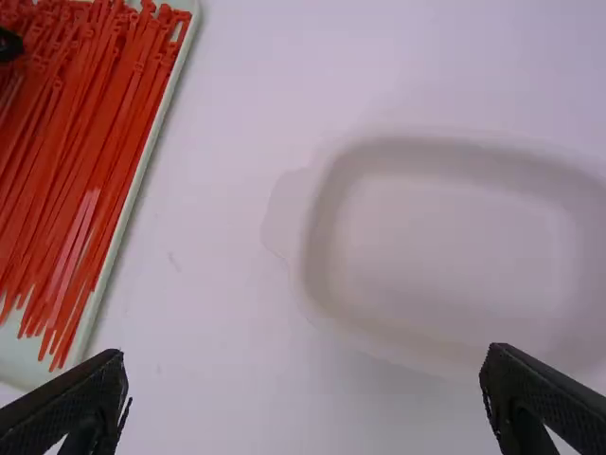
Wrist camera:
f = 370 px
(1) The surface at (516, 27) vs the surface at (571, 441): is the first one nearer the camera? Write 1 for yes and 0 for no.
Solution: 0
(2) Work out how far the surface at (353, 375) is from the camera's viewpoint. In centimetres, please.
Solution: 24.9 cm
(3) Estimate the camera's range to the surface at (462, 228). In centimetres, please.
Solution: 25.6 cm
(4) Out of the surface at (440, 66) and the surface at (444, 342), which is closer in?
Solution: the surface at (444, 342)
